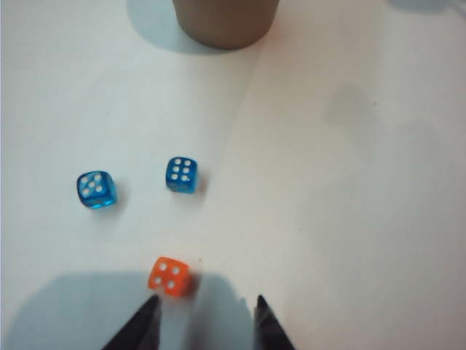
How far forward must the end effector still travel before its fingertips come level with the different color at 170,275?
0.021 meters
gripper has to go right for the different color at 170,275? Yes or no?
no
